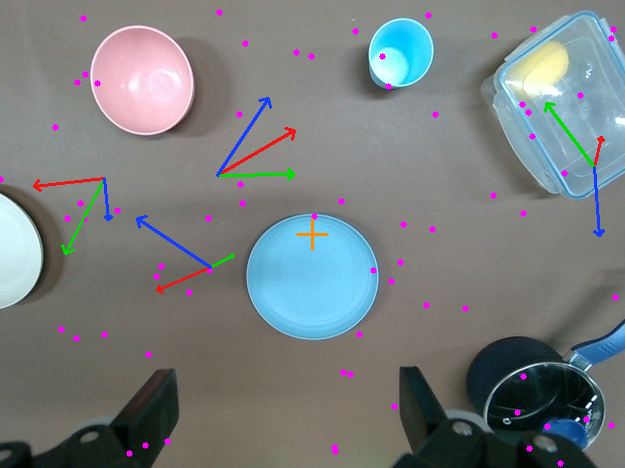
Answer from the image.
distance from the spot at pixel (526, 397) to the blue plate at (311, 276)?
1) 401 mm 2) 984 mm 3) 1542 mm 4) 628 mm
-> 1
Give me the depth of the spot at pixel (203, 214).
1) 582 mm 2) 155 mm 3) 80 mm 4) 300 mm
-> 1
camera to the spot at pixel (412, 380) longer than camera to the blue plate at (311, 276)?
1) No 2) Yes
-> 1
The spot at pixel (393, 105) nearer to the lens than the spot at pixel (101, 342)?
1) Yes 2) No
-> 1
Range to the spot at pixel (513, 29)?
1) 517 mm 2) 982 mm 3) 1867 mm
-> 1
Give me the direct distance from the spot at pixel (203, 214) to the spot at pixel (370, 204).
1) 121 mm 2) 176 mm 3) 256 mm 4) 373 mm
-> 3
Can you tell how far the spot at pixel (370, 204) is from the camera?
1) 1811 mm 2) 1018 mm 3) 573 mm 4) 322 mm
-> 3
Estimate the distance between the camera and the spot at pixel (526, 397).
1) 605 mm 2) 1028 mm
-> 1
